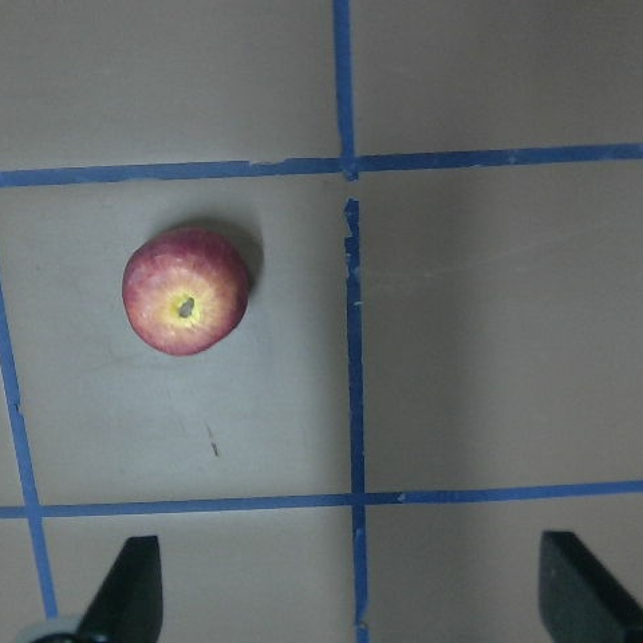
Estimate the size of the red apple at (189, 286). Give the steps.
True size ~ 7.5 cm
Opposite edges: (131, 326), (238, 254)
Apparent size = sqrt((238 - 131)**2 + (326 - 254)**2) = 129 px
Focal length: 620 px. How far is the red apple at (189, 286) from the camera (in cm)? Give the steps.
Distance = focal length * true size / apparent size = 620 * 7.5 / 129 = 36.0 cm
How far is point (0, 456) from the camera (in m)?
0.45
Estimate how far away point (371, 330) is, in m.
0.43
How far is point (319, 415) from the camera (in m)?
0.44
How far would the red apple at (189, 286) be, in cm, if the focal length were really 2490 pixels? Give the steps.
Distance = focal length * true size / apparent size = 2490 * 7.5 / 129 = 144.8 cm
